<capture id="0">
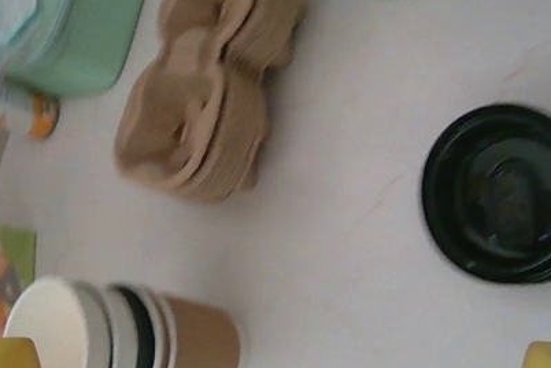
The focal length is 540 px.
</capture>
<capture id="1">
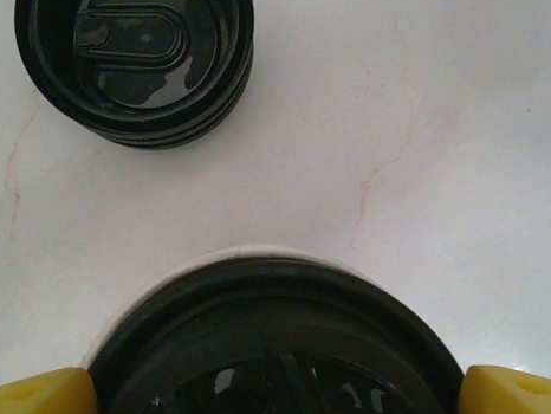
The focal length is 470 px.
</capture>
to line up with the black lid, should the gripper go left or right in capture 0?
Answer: right
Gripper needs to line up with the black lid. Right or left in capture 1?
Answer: left
